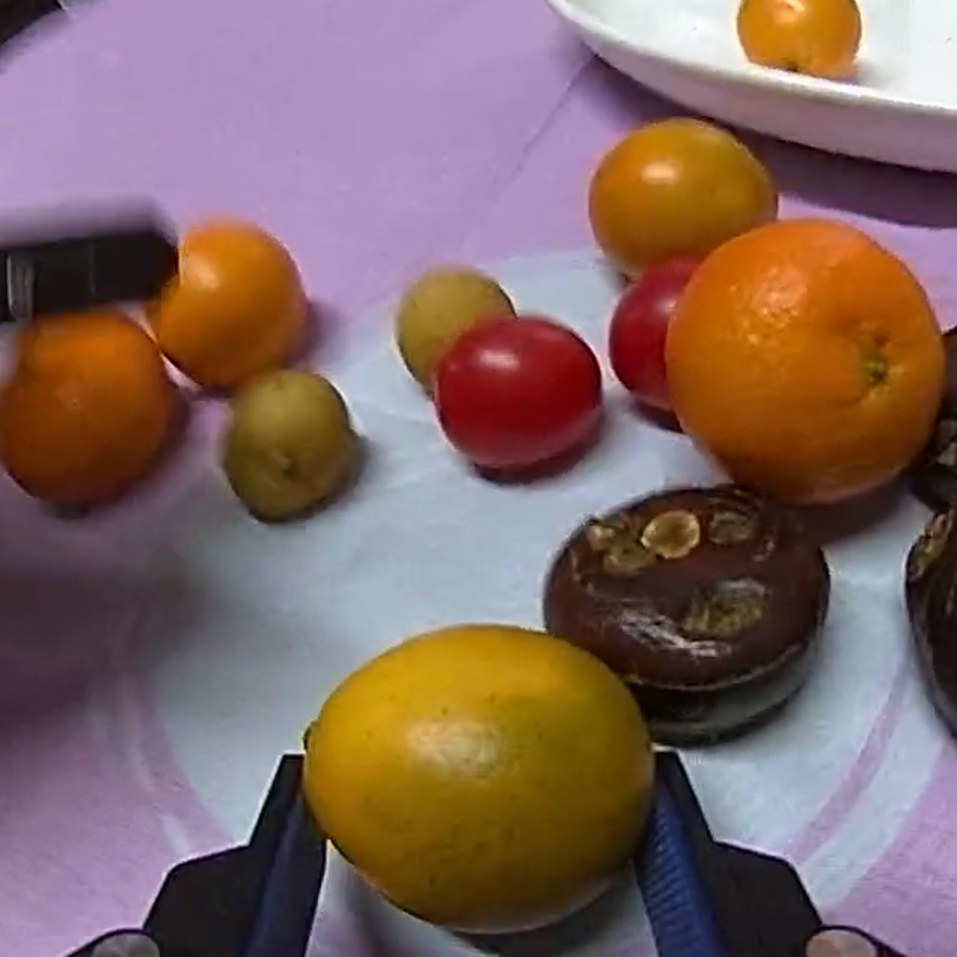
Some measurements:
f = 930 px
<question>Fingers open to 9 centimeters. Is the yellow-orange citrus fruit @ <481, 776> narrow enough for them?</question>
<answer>Yes</answer>
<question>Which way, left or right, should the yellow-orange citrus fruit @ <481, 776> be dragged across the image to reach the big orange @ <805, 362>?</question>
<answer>Right</answer>
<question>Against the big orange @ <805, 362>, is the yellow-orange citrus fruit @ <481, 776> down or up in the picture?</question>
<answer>Down</answer>
